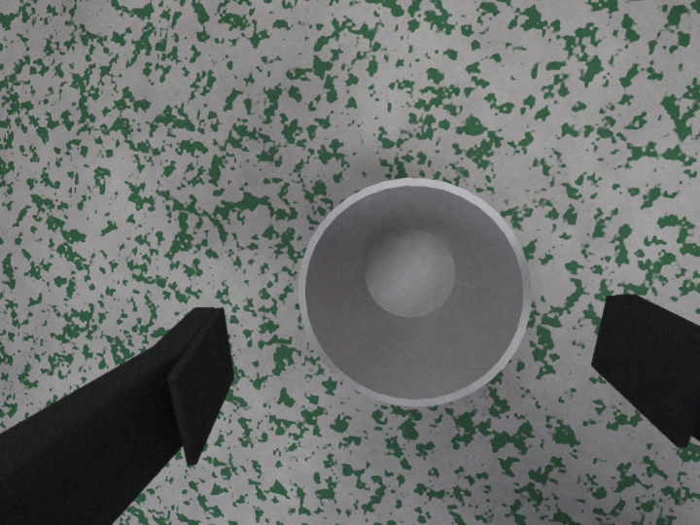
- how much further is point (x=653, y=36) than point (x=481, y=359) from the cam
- by 6.0 centimetres
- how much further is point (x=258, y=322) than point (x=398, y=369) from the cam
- by 9.0 centimetres
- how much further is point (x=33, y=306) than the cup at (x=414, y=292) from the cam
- by 5.1 centimetres
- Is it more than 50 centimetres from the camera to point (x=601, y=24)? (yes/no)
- No
